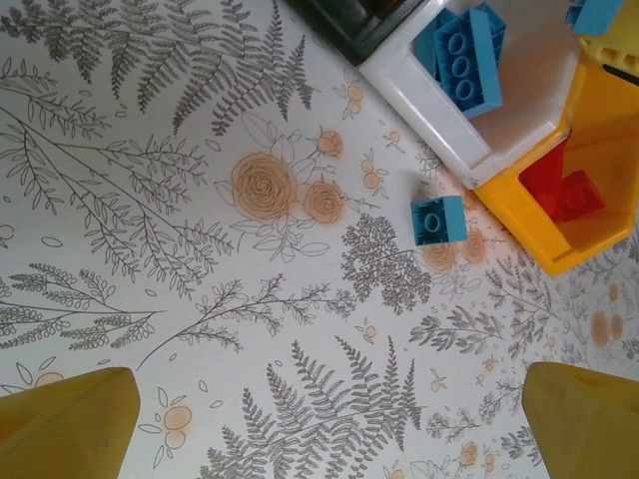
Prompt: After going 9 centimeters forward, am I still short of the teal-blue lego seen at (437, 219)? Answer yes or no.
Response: Yes

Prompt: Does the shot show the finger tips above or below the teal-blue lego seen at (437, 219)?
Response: Below

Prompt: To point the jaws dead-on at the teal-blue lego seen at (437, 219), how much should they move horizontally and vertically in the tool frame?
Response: 7.7 centimeters right, 3.2 centimeters down

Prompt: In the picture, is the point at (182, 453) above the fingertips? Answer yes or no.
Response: No

